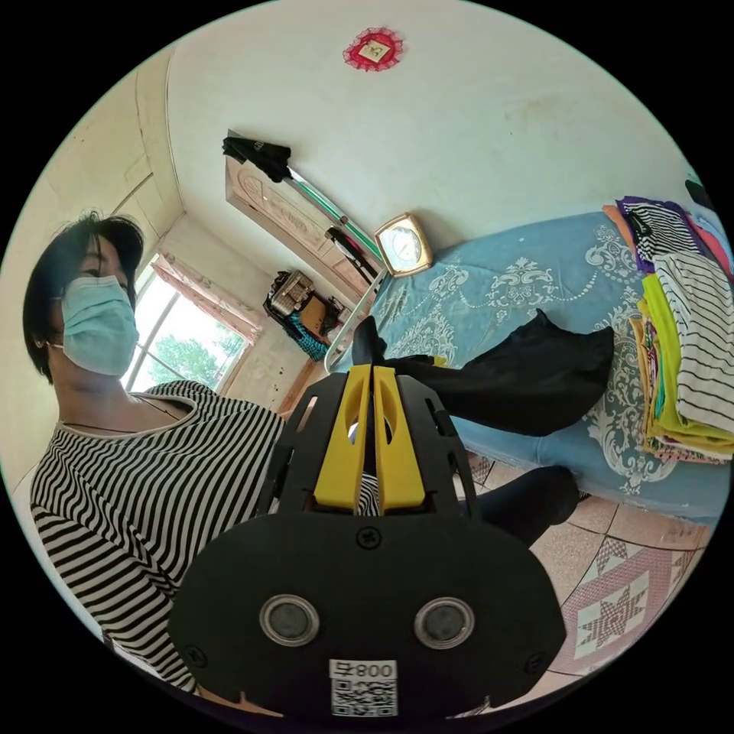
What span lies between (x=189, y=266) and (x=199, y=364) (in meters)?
1.592

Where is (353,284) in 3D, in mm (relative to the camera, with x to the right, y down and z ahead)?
(-194, -1017, 2382)

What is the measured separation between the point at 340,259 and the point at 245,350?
7.239ft

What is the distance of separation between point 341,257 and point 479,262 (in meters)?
1.442

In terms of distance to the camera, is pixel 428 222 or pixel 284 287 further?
pixel 284 287

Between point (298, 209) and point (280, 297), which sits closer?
point (298, 209)

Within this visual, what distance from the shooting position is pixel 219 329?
2952mm

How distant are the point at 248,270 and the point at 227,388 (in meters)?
1.949

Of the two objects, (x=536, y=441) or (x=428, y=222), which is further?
(x=428, y=222)

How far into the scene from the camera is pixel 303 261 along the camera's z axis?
2288 mm

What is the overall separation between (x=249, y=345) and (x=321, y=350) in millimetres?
1241

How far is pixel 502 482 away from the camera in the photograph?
844mm

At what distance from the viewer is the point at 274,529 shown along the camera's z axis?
0.044 meters

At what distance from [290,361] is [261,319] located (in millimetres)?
841

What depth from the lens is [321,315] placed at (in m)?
2.902

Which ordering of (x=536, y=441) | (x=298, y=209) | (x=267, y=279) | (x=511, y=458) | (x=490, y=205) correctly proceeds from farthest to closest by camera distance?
(x=267, y=279) → (x=298, y=209) → (x=490, y=205) → (x=511, y=458) → (x=536, y=441)

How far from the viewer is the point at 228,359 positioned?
310.8cm

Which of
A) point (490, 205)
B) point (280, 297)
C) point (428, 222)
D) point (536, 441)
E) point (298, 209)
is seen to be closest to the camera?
point (536, 441)

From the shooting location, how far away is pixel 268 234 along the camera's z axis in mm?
2026

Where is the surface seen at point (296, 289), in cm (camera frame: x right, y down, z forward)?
(-93.7, -104.5, 251.1)

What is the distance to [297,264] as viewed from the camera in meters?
2.415

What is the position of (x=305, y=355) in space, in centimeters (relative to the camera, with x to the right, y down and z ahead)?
(-111.6, -27.8, 358.9)

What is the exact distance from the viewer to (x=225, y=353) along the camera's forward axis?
10.067 feet
